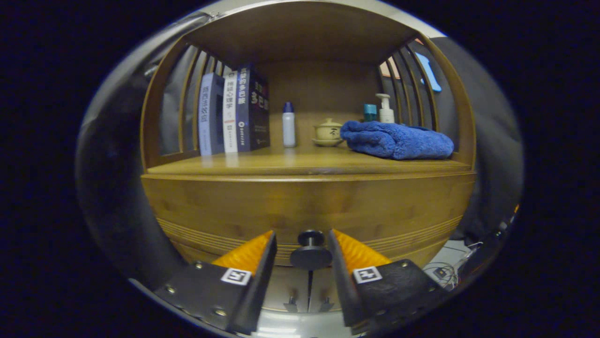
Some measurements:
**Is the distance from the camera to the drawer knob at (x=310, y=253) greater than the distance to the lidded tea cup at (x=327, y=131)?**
No

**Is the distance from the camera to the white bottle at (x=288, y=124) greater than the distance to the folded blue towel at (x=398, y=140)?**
Yes

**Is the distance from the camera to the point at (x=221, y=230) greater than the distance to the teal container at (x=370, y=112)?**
No

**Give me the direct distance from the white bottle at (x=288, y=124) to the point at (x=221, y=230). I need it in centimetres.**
I'd say 33.3 cm.

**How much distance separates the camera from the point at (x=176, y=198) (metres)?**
Looks like 0.149 m.

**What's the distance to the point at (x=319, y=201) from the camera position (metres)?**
About 0.145 m.

